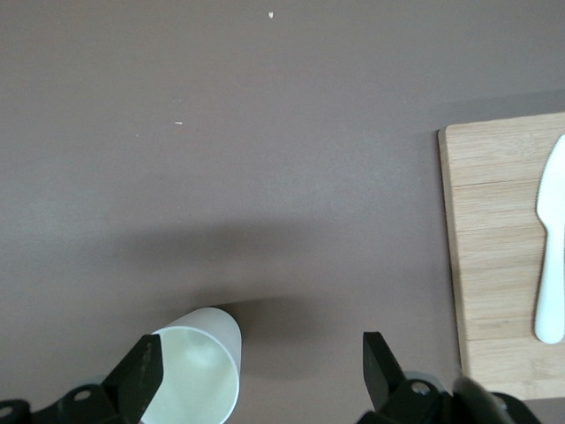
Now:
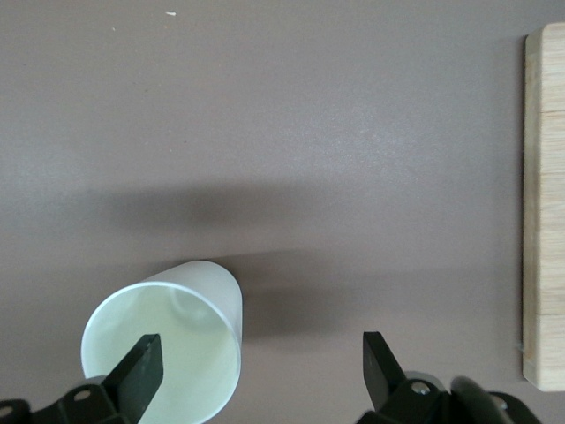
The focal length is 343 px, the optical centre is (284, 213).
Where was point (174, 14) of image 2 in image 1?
[181, 123]
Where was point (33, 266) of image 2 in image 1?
[72, 314]
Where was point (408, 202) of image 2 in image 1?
[360, 255]
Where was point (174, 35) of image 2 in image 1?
[181, 138]
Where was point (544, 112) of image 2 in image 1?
[453, 186]
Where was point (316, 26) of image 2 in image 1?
[285, 128]
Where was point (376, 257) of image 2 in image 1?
[338, 299]
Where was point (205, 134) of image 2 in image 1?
[204, 209]
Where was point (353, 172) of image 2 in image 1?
[317, 234]
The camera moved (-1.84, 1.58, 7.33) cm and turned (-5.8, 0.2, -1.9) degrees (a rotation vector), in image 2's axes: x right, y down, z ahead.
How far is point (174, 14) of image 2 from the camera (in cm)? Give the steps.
In image 1: (181, 123)
Lens distortion: small
With the camera's turn undone = (181, 123) rotated by (5.8, -0.2, 1.9) degrees = (180, 81)
Parallax in y = 81 - 14 = 67 px
Pixels from centre = 81 - 213 = -132 px
Depth = (focal length * move down - pixels from centre * move ahead) / parallax = (343 * 1.58 - (-132) * 7.33) / 67 = (541.94 - (-967.56)) / 67 = 1509.5 / 67 = 22.5 cm
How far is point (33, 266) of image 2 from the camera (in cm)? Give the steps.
In image 1: (72, 314)
Lens distortion: small
With the camera's turn undone = (72, 314) rotated by (5.8, -0.2, 1.9) degrees = (73, 271)
Parallax in x = 73 - 33 = 40 px
Pixels from centre = 73 - 284 = -211 px
Depth = (focal length * move right - pixels from centre * move ahead) / parallax = (343 * (-1.84) - (-211) * 7.33) / 40 = (-631.12 - (-1546.63)) / 40 = 915.51 / 40 = 22.9 cm
